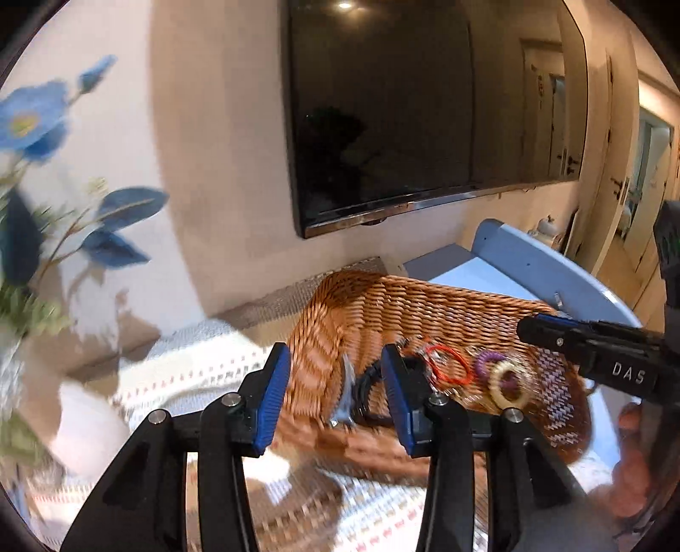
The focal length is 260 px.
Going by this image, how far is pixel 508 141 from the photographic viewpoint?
0.23 metres

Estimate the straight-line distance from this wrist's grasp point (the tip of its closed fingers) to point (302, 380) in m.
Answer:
0.10

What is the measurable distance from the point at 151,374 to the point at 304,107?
29.2 cm

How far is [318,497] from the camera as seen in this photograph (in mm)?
165

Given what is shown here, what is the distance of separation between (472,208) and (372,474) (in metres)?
0.47

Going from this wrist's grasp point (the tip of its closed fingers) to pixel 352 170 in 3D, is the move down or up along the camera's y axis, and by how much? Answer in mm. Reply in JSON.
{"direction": "up", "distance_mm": 108}

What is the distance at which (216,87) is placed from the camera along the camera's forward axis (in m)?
0.16

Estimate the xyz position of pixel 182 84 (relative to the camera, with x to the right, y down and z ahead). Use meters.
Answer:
(-0.129, -0.164, 0.139)

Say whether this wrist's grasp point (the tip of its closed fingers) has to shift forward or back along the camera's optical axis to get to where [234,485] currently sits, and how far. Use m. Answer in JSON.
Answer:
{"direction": "back", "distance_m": 0.085}

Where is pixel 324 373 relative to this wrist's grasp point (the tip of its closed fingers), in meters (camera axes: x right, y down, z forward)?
(-0.013, 0.054, 0.118)

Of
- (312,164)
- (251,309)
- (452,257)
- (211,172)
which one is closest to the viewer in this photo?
(312,164)

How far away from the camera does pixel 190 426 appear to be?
65 millimetres

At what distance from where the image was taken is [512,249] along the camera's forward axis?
371 millimetres

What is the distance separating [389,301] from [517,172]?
0.832 ft

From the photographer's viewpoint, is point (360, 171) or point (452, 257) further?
point (452, 257)

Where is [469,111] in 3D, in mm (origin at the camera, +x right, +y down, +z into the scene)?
(118, -155, 177)

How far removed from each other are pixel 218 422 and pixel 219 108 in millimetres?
229

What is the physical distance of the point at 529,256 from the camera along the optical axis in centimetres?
34.5

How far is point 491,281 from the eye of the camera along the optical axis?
385 mm

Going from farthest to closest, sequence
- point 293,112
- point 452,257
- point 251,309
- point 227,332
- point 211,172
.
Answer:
1. point 452,257
2. point 251,309
3. point 227,332
4. point 211,172
5. point 293,112

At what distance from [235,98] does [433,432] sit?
25.9 cm

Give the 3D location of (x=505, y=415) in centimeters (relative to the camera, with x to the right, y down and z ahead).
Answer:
(5.2, 4.1, 6.2)

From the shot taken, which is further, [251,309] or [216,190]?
[251,309]

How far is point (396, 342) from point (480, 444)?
0.23 meters

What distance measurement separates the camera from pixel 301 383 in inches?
8.31

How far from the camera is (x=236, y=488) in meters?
0.04

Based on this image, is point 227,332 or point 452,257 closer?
point 227,332
